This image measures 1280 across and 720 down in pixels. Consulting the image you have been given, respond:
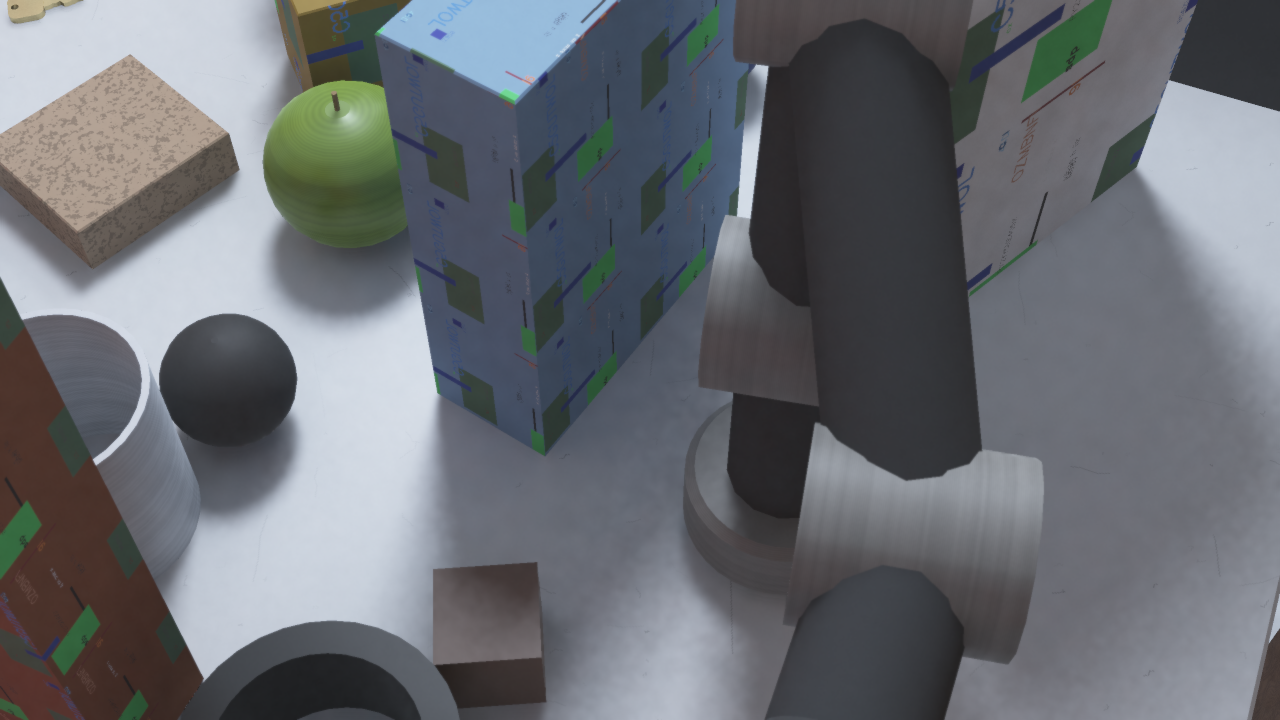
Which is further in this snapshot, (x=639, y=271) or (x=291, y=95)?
(x=291, y=95)

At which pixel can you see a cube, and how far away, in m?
(489, 634), 0.603 m

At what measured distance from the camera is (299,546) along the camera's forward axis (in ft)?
2.198

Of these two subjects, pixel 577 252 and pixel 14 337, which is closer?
pixel 14 337

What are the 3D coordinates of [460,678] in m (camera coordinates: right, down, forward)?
(-0.067, 0.119, 0.606)

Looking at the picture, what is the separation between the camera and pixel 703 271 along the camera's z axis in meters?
0.756

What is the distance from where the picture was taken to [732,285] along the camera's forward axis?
1.783 feet

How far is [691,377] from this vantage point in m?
0.721

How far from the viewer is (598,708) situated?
0.628 meters

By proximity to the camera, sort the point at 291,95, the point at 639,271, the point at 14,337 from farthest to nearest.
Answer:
the point at 291,95, the point at 639,271, the point at 14,337

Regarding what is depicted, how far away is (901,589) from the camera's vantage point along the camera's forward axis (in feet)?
1.497

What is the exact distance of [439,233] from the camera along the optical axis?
613mm

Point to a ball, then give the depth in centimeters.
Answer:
(228, 380), 65.7 centimeters

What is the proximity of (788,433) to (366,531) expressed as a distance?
0.194 metres

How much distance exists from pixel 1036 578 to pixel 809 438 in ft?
0.448

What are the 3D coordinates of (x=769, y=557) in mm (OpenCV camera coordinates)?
(51, 77, 631)

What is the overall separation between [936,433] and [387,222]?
341 mm

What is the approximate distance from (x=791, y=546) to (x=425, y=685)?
0.151 m

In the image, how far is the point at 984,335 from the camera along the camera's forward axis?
735mm
